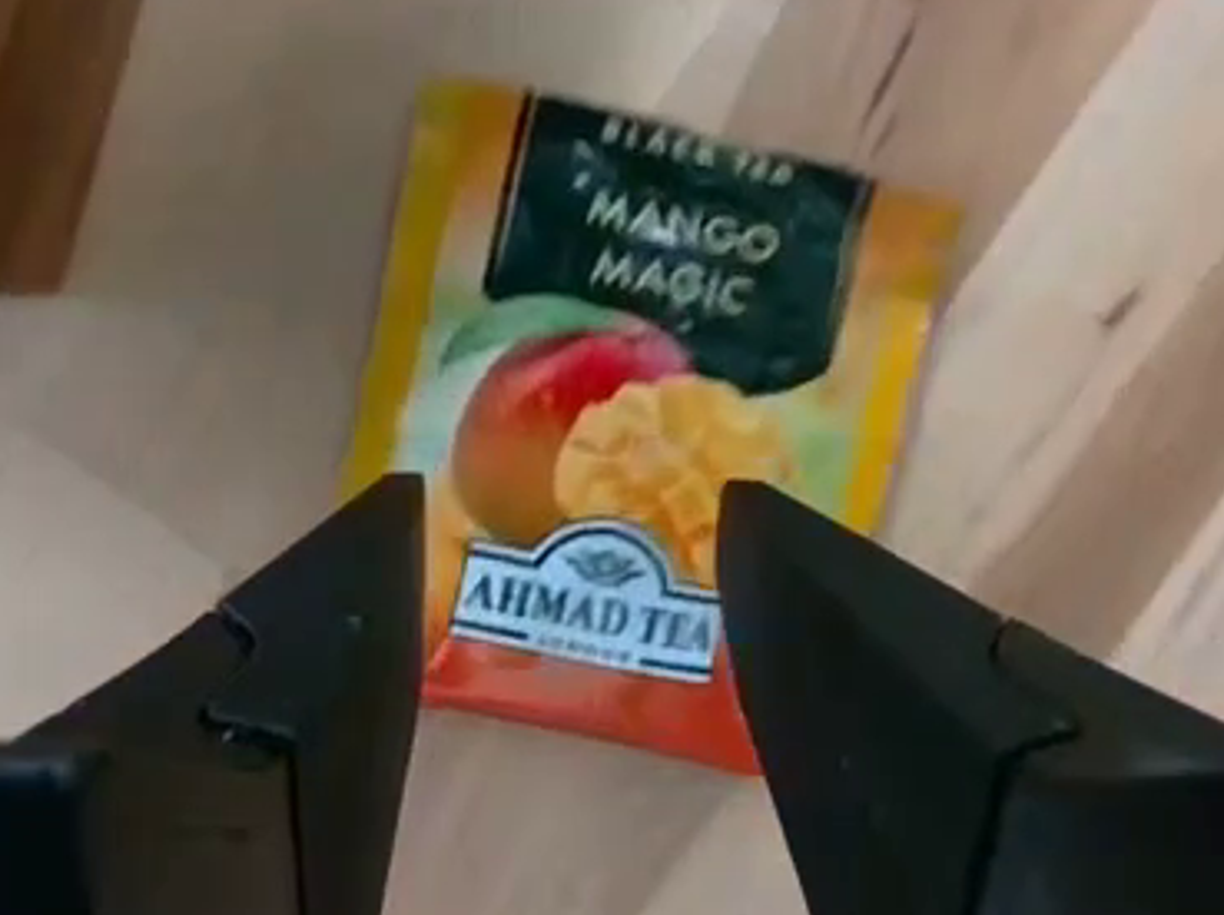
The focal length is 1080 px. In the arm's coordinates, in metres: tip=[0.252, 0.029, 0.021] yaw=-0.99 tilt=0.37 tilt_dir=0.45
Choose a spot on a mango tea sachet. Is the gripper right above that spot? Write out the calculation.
Mango tea sachet: at (638, 406)
Where the gripper would land: (572, 510)
Offset right in the picture ≈ 0.008 m
Offset up in the picture ≈ 0.013 m
Picture right, in the arm's axes = (cos(yaw), sin(yaw)) = (cos(-0.99), sin(-0.99)) = (0.549, -0.836)
Picture up, in the arm's axes = (-sin(yaw), cos(yaw)) = (0.836, 0.549)
Move = offset right * picture right + offset up * picture up = 0.008 * (0.549, -0.836) + 0.013 * (0.836, 0.549) = (0.015, 0.000) m
New position = tip + move = (0.252, 0.029) + (0.015, 0.000) = (0.267, 0.029) m
Length of the move = sqrt(0.015^2 + 0.000^2) = 0.015 m
Lined up (within 0.02 m)? 0.015 < 0.02, so yes
